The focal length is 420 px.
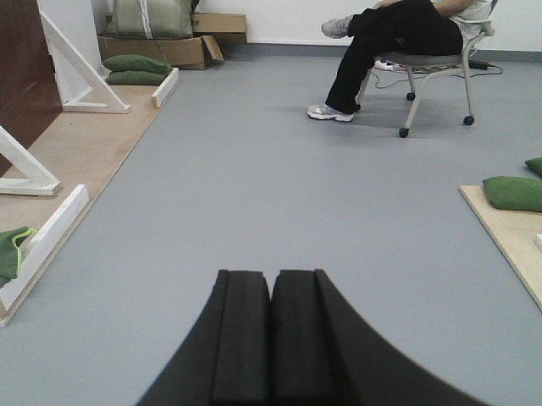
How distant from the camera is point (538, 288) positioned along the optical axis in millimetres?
1400

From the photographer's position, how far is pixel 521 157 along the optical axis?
225.5 centimetres

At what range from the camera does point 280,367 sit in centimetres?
9.9

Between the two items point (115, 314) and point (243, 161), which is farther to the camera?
point (243, 161)

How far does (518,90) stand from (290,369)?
375.6cm

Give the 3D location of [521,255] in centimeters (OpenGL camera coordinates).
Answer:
(91.1, -23.8, -153.7)

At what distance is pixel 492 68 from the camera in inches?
146.71

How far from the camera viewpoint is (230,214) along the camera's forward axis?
5.711ft

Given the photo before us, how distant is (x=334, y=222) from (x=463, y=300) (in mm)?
551

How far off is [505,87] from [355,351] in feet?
12.354

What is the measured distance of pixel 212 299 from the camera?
4.98 inches

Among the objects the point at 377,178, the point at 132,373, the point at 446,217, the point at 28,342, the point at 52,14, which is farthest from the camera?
the point at 52,14

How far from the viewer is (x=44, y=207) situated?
173.7 cm

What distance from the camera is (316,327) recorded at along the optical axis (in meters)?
0.112

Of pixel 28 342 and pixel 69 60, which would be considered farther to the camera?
pixel 69 60

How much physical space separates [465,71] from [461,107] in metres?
0.577

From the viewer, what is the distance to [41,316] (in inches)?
49.82

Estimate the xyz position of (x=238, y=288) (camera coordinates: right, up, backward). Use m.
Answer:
(-0.009, -0.029, -0.125)

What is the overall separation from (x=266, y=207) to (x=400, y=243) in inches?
21.97

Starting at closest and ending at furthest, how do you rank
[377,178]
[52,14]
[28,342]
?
[28,342] → [377,178] → [52,14]

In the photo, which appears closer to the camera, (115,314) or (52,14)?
(115,314)

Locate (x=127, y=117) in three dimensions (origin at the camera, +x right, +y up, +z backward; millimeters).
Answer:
(-873, 451, -2587)

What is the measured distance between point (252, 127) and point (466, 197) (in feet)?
4.063
